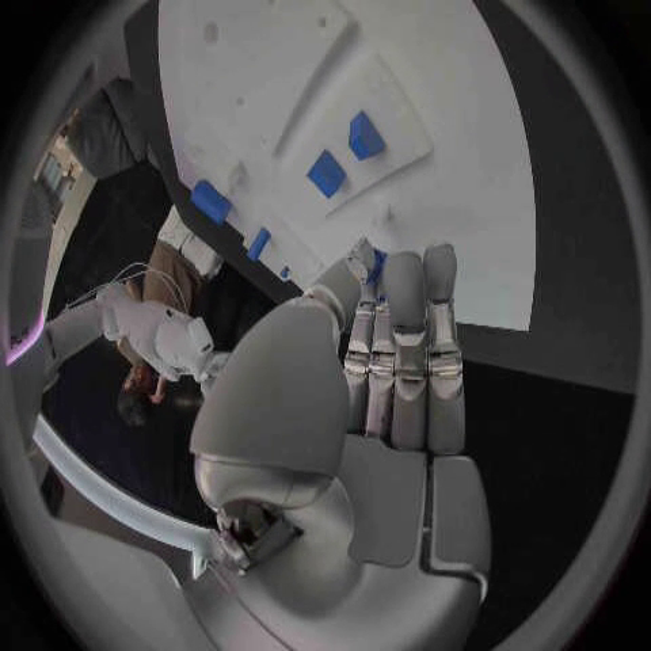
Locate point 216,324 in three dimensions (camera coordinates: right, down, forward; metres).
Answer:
(-0.682, -0.013, 1.022)

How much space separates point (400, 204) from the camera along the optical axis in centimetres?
11.6

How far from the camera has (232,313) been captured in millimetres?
1085

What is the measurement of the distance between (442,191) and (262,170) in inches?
6.39

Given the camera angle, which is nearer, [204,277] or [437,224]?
[437,224]

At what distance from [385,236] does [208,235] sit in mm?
567

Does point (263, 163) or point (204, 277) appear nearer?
point (263, 163)

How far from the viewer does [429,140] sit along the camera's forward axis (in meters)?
0.073

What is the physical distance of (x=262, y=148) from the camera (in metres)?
0.128

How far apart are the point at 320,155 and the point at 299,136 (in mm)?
30

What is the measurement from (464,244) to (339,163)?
0.335 feet

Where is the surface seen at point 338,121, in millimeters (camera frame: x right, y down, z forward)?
(7, -96, 81)

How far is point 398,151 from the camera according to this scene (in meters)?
0.080

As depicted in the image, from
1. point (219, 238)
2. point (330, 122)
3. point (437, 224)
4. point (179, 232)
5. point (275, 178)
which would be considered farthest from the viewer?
point (179, 232)

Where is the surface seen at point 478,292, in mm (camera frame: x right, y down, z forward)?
(138, -26, 133)

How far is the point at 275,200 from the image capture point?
185 millimetres

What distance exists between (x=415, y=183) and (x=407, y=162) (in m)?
0.019

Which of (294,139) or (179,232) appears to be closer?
(294,139)

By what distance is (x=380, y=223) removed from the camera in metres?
0.123

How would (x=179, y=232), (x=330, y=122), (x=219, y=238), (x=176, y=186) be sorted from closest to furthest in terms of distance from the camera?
1. (x=330, y=122)
2. (x=176, y=186)
3. (x=219, y=238)
4. (x=179, y=232)

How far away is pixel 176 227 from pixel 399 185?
125.8 cm

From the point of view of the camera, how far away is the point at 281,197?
0.580 ft

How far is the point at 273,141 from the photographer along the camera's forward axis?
11.2cm
